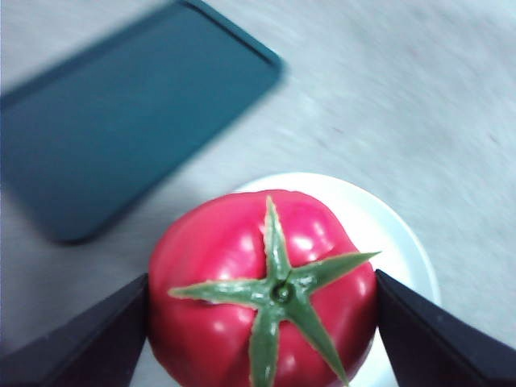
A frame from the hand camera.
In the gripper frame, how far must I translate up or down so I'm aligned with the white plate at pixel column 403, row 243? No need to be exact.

down by 0.07 m

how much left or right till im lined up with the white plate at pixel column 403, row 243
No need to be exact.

right by 0.11 m

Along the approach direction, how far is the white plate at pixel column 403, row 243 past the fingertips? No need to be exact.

0.16 m

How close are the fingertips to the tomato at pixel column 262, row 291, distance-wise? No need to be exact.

0.02 m

